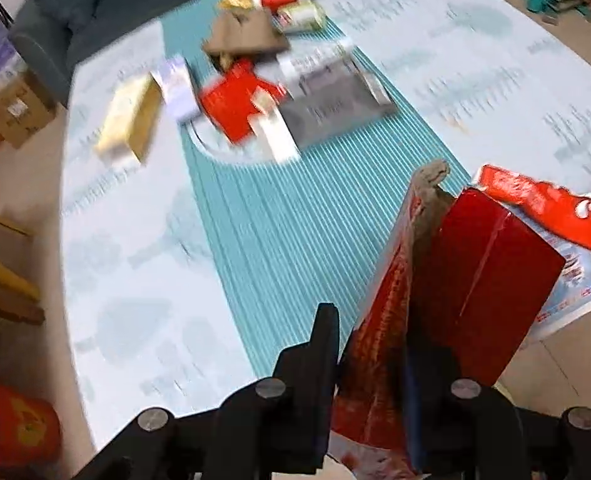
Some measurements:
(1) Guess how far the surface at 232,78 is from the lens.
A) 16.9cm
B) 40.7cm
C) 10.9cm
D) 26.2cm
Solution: B
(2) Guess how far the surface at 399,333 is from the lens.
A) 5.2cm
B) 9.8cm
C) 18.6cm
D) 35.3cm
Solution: B
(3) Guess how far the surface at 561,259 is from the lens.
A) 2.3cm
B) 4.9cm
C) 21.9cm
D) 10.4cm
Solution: D
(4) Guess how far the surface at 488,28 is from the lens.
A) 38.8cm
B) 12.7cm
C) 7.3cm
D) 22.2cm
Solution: A
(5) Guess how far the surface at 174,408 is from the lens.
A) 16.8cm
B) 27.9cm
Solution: B
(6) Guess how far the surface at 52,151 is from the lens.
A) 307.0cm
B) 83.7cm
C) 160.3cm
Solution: C
